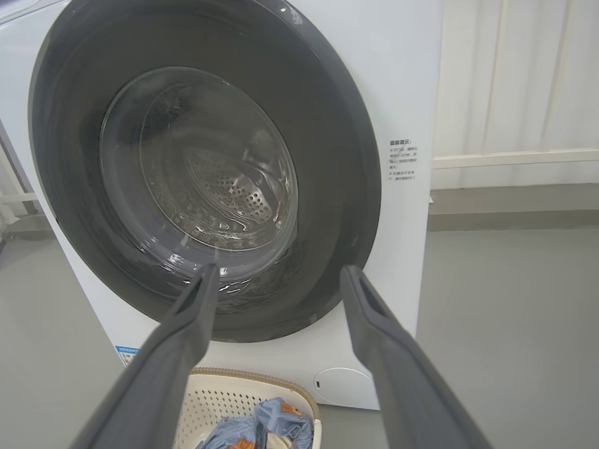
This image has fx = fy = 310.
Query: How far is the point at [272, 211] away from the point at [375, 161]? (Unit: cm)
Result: 17.5cm
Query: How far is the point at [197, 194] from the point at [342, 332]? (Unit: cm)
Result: 30.3cm
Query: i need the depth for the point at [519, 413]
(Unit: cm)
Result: 54.3cm
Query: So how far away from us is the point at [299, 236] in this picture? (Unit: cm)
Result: 38.8cm
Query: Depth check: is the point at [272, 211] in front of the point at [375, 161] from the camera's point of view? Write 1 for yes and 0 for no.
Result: 0
